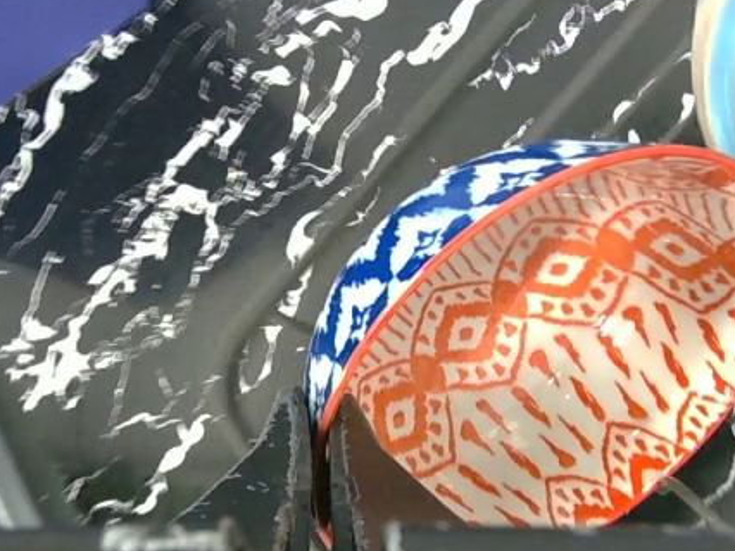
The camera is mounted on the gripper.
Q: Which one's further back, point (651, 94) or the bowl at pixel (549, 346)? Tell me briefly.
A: Point (651, 94) is further.
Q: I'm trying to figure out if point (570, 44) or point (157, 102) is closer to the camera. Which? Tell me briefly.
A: The nearer one is point (570, 44).
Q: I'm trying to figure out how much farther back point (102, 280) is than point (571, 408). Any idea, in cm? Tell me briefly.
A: Just about 17.9 cm.
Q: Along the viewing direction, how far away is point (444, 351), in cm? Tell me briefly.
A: 17.6 cm.
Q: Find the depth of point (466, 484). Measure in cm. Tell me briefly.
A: 18.2 cm from the camera.
